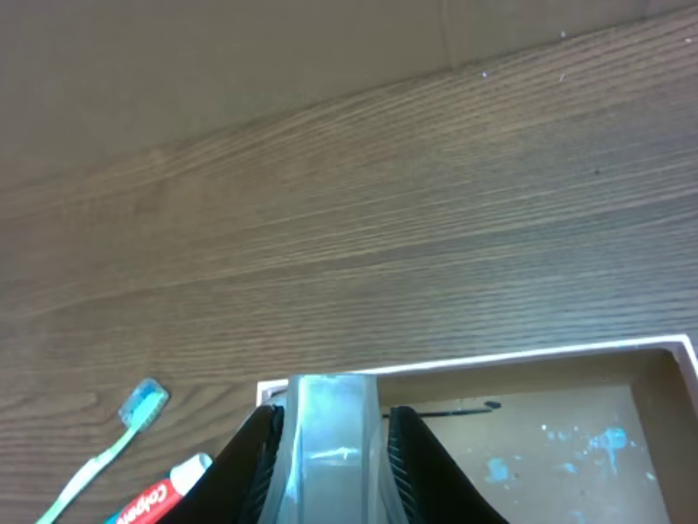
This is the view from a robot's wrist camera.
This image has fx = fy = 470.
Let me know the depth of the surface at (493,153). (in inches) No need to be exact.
The camera is separated from the surface at (493,153) by 14 inches.

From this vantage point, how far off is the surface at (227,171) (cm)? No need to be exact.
From where the picture was taken, the surface at (227,171) is about 44 centimeters away.

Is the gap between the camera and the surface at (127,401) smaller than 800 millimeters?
Yes.

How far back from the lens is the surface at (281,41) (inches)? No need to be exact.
The surface at (281,41) appears at a camera distance of 15 inches.

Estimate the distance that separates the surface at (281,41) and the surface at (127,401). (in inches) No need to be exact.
A straight line from the surface at (281,41) to the surface at (127,401) would be 12 inches long.

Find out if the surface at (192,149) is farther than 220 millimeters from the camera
Yes.

